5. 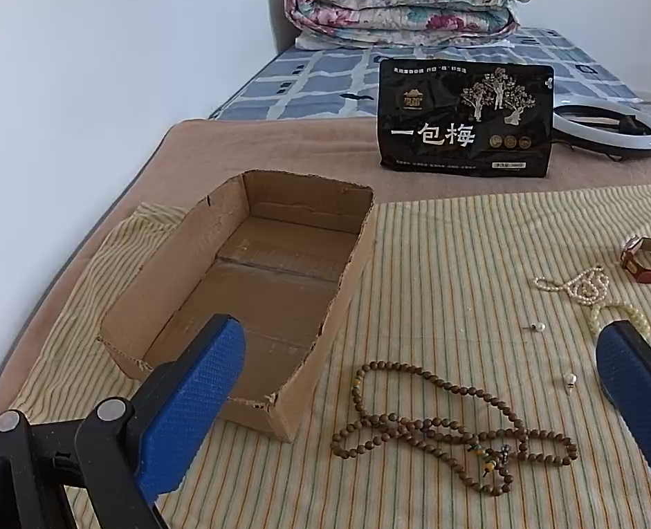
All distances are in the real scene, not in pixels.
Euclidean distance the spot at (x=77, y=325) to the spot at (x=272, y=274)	230 mm.
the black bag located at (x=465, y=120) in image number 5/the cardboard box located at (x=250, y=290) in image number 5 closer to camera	The cardboard box.
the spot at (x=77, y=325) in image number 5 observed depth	407 mm.
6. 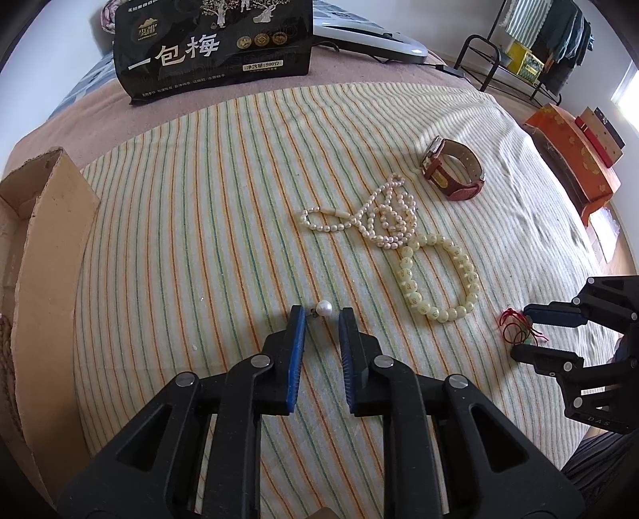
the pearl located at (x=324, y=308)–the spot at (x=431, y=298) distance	67 mm.
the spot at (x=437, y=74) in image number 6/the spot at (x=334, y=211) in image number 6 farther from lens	The spot at (x=437, y=74) in image number 6.
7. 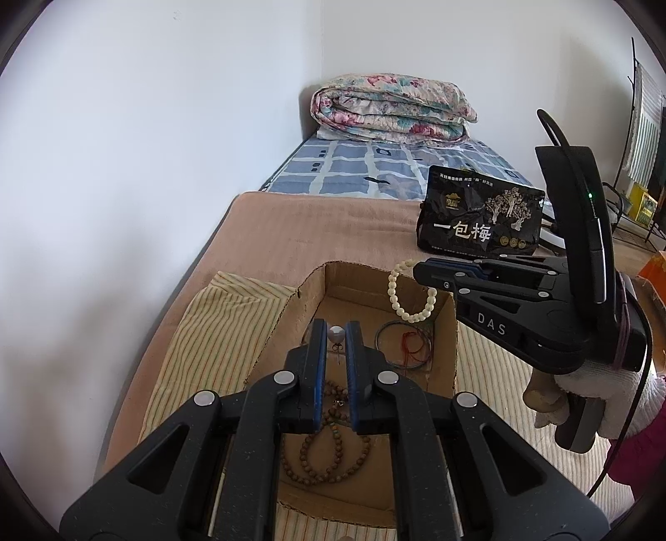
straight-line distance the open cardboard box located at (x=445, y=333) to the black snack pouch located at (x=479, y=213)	240 mm.
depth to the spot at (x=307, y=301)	299 mm.
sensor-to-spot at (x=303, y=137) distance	1063 mm.
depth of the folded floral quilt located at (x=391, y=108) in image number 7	936 mm.
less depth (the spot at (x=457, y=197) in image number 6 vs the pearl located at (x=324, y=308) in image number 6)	The pearl located at (x=324, y=308) in image number 6.
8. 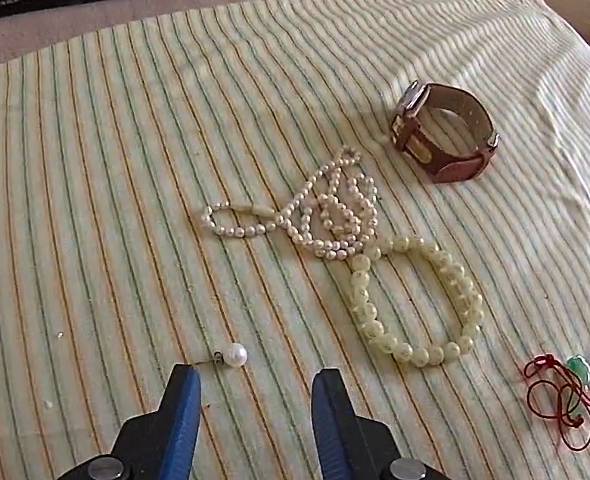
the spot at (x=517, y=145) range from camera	258 mm.
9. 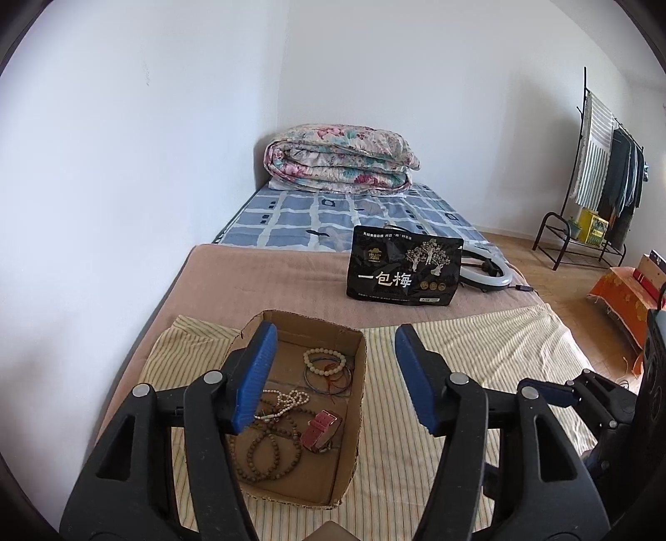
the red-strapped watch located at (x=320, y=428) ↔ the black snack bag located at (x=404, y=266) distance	355 mm.
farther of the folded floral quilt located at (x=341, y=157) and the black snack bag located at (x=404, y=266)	The folded floral quilt.
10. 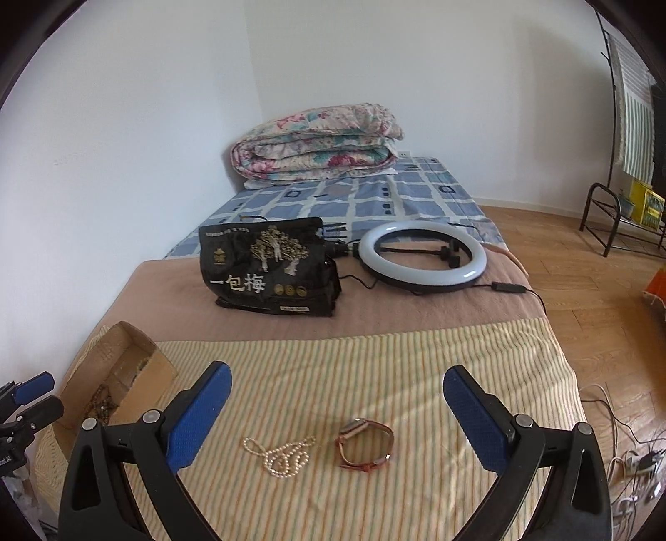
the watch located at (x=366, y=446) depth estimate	233 mm.
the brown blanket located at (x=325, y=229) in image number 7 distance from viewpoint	481 mm.
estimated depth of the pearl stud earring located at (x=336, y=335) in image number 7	120 mm.
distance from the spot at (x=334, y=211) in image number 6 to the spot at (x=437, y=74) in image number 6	381 mm.
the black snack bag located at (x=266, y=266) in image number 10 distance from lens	382 mm.
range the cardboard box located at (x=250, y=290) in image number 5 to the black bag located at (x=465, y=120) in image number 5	346 mm.
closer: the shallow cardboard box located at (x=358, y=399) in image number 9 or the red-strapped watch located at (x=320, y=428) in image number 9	The red-strapped watch.
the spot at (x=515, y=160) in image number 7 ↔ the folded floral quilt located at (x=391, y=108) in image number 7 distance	1123 mm.
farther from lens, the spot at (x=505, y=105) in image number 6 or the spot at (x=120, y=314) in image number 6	The spot at (x=505, y=105) in image number 6.
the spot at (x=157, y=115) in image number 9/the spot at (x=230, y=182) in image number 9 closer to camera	The spot at (x=157, y=115) in image number 9.
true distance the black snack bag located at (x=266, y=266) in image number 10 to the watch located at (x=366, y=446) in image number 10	286 mm.
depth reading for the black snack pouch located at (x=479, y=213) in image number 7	383 mm.
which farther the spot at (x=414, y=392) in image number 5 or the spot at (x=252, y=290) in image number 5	The spot at (x=252, y=290) in image number 5.
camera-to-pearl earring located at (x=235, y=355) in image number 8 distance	162 mm.
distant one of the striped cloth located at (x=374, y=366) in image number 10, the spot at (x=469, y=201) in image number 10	The spot at (x=469, y=201) in image number 10.
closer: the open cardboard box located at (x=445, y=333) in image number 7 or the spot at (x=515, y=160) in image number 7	The open cardboard box located at (x=445, y=333) in image number 7.
